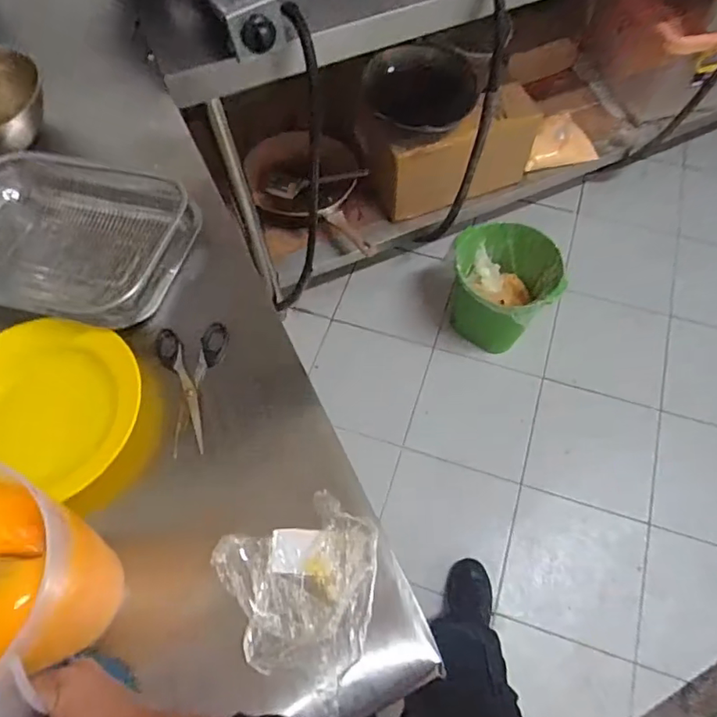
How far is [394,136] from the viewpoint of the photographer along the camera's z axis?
135.7 cm

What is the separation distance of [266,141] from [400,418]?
840mm

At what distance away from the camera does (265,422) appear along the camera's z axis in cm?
57.2

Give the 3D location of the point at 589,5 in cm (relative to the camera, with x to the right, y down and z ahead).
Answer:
(59.6, -91.0, 140.3)

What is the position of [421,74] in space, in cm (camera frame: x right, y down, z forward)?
(14.7, -66.4, 127.2)

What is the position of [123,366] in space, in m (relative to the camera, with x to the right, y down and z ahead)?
(-0.248, 0.009, 0.575)

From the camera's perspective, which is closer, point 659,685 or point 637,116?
point 659,685

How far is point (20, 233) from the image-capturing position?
699 millimetres

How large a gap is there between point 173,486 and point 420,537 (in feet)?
2.893

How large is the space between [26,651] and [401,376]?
1160mm

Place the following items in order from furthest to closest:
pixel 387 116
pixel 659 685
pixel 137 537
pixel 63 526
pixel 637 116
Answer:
1. pixel 637 116
2. pixel 387 116
3. pixel 659 685
4. pixel 137 537
5. pixel 63 526

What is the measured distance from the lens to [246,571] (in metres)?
0.498

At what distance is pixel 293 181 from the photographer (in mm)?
1528

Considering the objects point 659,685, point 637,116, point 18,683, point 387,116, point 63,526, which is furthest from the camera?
point 637,116

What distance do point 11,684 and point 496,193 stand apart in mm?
1504

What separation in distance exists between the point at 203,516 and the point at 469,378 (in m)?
1.042

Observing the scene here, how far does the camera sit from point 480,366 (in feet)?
4.771

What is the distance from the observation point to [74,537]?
15.42 inches

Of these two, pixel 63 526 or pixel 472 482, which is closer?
pixel 63 526

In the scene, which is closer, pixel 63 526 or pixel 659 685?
pixel 63 526

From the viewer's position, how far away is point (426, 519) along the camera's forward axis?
1.308 metres

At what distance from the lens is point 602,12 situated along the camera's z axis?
1.408 m

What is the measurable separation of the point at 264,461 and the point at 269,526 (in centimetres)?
6.3
